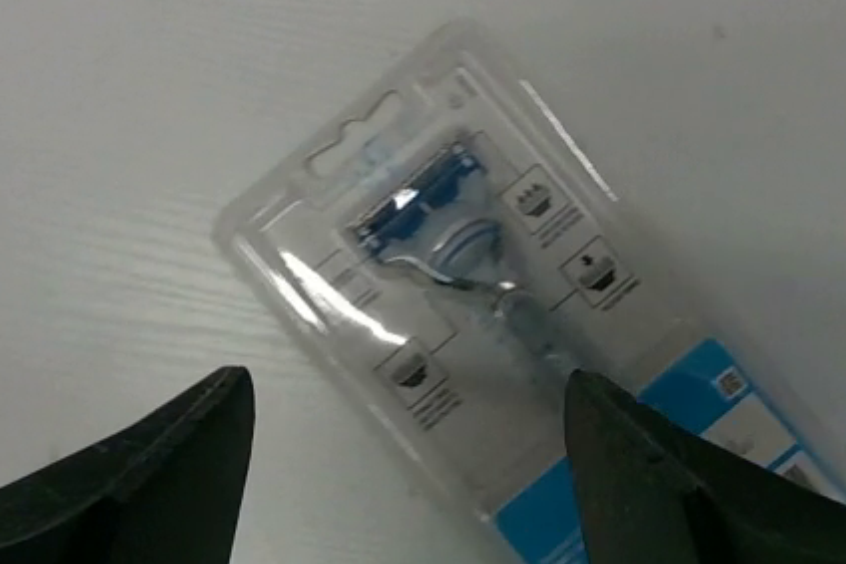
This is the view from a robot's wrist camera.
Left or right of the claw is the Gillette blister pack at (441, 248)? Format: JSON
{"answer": "right"}

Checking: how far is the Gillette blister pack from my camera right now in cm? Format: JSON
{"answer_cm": 23.7}

